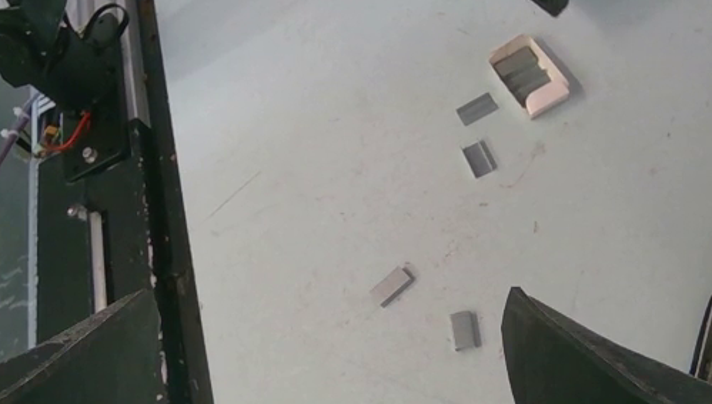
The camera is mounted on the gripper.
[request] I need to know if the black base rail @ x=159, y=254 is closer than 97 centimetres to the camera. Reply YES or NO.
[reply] YES
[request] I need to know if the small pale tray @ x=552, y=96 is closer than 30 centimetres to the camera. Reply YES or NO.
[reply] NO
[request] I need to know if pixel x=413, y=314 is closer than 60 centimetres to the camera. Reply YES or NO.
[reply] YES
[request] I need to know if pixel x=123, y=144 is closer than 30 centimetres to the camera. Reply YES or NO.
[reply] NO
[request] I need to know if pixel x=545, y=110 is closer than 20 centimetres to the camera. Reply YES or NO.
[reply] NO
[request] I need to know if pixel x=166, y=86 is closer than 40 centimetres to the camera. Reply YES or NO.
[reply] NO
